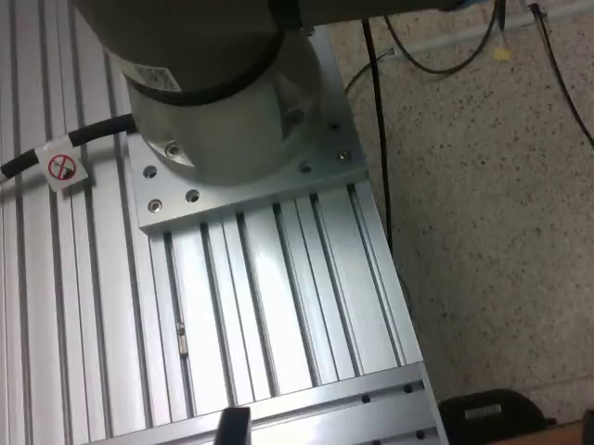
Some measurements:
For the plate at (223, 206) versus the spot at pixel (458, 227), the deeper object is the spot at pixel (458, 227).
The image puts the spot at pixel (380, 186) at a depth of 1230 millimetres.
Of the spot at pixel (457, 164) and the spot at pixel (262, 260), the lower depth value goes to the spot at pixel (262, 260).
